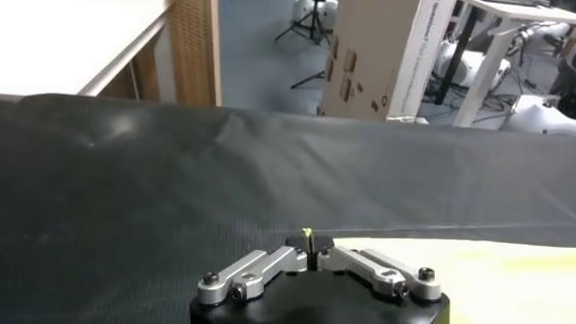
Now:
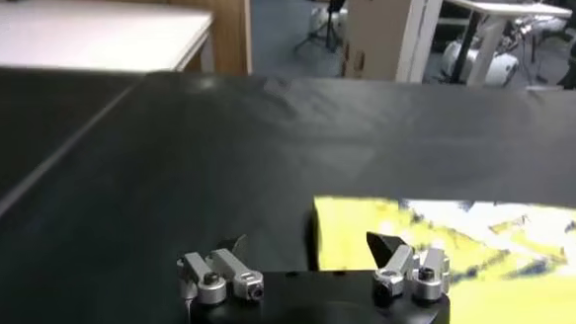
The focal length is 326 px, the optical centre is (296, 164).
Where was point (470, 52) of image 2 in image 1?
[465, 54]
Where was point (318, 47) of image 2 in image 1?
[301, 38]
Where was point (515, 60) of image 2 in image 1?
[508, 64]
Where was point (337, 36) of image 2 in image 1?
[322, 26]
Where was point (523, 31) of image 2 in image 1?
[524, 34]
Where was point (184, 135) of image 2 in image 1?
[29, 274]
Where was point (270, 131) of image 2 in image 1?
[219, 254]
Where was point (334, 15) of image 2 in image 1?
[320, 4]
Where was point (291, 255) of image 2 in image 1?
out of view
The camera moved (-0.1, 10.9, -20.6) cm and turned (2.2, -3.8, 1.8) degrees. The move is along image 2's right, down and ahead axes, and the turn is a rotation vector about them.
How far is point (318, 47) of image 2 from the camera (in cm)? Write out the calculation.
Same point in image 1: (301, 38)
Lens distortion: small
Without the rotation = (301, 38) rotated by (-2.2, 3.8, -1.8) degrees = (319, 51)
Parallax in y = 51 − 47 = 4 px, too small to triangulate
Estimated depth ≈ 341.1 cm
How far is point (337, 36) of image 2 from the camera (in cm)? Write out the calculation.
Same point in image 1: (322, 26)
Lens distortion: small
Without the rotation = (322, 26) rotated by (-2.2, 3.8, -1.8) degrees = (339, 39)
Parallax in y = 39 − 36 = 3 px, too small to triangulate
Estimated depth ≈ 352.2 cm
